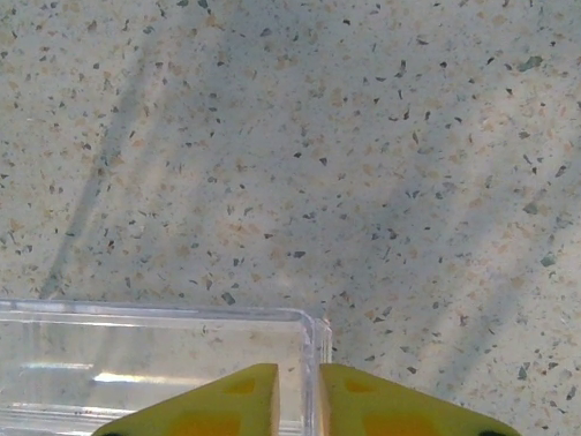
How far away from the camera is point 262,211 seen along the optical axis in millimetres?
148

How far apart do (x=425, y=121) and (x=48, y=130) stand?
12.6cm

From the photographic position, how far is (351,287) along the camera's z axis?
14.6 cm

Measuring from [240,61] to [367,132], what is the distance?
0.047 meters

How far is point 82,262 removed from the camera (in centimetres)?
15.6

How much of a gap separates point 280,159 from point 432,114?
5.0 centimetres

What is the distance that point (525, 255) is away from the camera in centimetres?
14.0

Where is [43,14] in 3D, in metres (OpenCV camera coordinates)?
(-0.084, -0.069, 0.152)

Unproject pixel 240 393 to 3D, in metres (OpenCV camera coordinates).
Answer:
(-0.009, 0.030, 0.077)

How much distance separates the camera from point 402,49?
14.0cm

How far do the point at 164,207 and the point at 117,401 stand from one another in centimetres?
7.1

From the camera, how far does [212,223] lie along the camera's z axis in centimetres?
15.0

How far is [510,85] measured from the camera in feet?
0.450

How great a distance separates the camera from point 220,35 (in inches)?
5.73

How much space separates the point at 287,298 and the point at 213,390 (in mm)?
73

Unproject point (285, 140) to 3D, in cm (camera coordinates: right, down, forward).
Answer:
(-0.2, -2.5, 14.6)

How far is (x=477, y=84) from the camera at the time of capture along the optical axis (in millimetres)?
138

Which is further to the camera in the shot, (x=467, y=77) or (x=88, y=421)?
(x=88, y=421)
